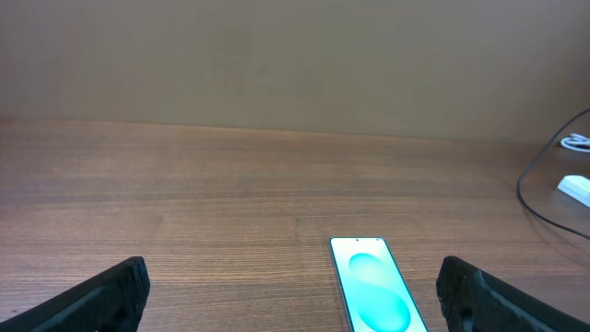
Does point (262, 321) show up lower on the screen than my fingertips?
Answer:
Yes.
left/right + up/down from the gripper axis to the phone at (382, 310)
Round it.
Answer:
Right 3 inches; down 7 inches.
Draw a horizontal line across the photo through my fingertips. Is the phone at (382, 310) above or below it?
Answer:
Below.
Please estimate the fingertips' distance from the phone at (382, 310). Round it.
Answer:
9 inches.
